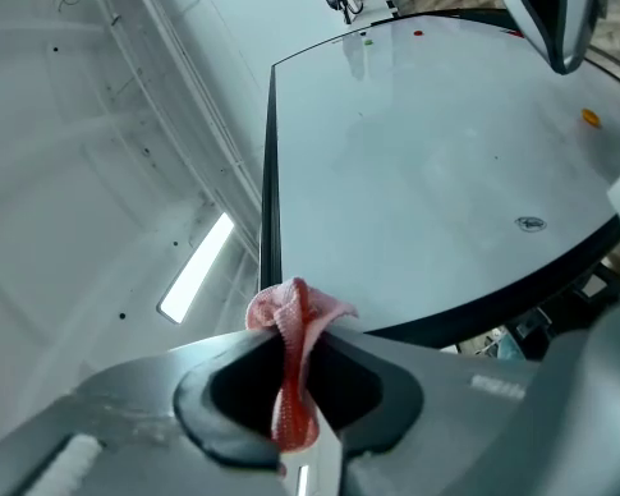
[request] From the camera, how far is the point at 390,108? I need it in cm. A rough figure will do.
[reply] 21
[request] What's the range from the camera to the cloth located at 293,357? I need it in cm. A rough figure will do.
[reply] 9
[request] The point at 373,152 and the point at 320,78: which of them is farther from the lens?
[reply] point at 320,78
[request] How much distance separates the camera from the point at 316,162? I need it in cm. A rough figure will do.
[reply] 21
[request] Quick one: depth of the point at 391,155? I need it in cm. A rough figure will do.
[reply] 18
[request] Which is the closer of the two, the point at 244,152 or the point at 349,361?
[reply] point at 349,361
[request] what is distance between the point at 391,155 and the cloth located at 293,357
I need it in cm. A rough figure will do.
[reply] 19
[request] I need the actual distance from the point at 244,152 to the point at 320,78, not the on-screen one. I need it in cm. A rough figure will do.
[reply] 272
